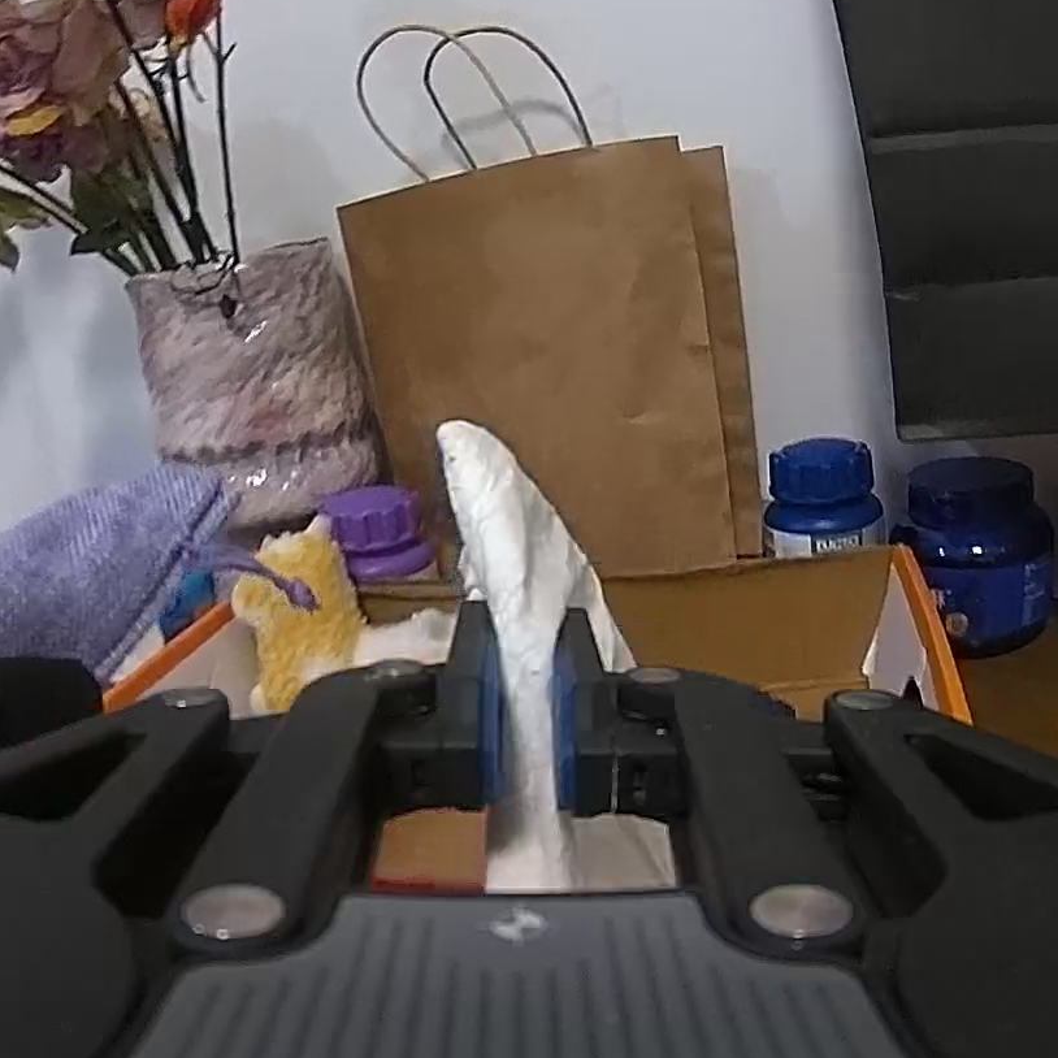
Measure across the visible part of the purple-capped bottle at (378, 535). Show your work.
Real size: about 5.1 cm
Edge pixels: (362, 488), (393, 580)
Apparent size = sqrt((393 - 362)^2 + (580 - 488)^2) = 97 px
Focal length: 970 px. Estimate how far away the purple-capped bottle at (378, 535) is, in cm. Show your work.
Distance from the camera = focal length * real size / apparent size = 970 * 5.1 / 97 = 51.0 cm
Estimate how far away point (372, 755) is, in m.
0.084
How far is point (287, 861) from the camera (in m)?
0.061
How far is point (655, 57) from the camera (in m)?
0.495
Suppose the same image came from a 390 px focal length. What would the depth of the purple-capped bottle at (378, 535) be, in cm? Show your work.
Distance from the camera = focal length * real size / apparent size = 390 * 5.1 / 97 = 20.5 cm
